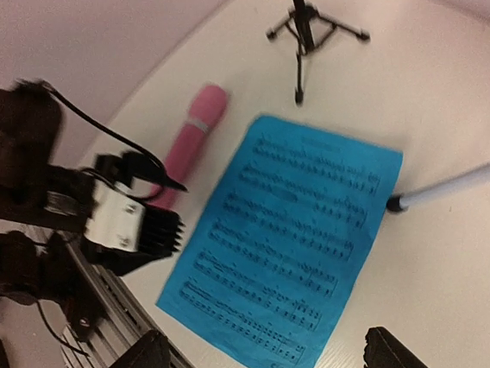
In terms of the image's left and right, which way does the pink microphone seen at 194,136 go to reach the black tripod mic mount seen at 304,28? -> right
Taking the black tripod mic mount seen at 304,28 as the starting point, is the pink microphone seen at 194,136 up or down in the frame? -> down
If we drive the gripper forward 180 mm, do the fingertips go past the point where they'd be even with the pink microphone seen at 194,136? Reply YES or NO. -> NO.
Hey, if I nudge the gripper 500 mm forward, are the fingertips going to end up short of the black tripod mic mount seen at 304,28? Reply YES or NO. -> NO.
